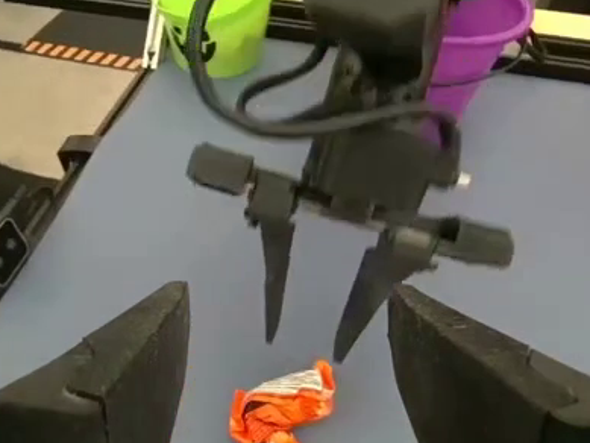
The orange-red candy wrapper at (290, 402): how long in cm? -> 7.3
what is distance between the orange-red candy wrapper at (290, 402) and the purple basket at (489, 21)
Use cm. -> 39.7
